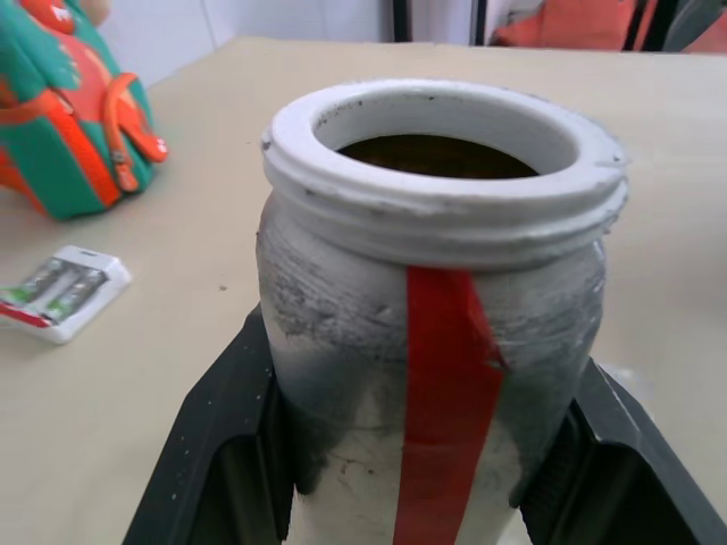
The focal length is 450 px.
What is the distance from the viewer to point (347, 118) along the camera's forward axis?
0.208 ft

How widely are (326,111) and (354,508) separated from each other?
5.8 centimetres

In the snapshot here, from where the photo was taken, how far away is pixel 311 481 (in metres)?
0.068

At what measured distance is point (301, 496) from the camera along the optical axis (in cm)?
7.4

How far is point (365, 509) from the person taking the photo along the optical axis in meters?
0.066

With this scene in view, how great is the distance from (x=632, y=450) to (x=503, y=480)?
0.056ft

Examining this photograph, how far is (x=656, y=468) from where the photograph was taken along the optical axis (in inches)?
2.22

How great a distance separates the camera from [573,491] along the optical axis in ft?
0.201

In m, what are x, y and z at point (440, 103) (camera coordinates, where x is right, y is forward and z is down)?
(0.011, 0.065, -0.025)

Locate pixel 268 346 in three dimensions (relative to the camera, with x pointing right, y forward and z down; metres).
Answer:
(-0.015, 0.070, 0.011)

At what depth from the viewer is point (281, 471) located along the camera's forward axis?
0.216 feet

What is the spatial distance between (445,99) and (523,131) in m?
0.012

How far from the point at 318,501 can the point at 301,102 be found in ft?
0.198

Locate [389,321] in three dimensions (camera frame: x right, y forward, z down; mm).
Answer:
(3, 53, 6)

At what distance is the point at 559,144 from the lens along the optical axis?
0.061 metres

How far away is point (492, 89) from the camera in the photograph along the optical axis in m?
0.064

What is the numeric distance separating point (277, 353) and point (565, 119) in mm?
51

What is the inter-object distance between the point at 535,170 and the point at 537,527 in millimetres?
52
